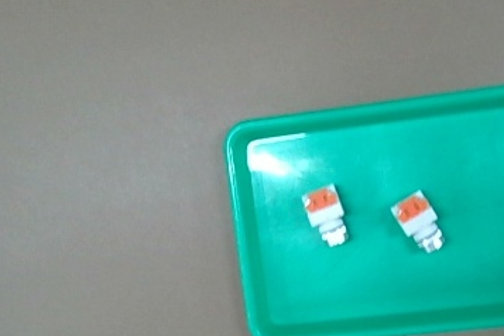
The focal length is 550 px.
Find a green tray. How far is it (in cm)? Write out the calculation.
Location: (463, 147)
Endpoints: (381, 103), (407, 333)
Apparent size = √((407 − 381)² + (333 − 103)²) = 231 px
Real size ≈ 25.0 cm
Depth = focal length × real size / apparent size = 550 × 25.0 / 231 = 59.5 cm
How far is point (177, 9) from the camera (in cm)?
60.2
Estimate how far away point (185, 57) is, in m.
0.607
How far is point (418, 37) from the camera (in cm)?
58.6
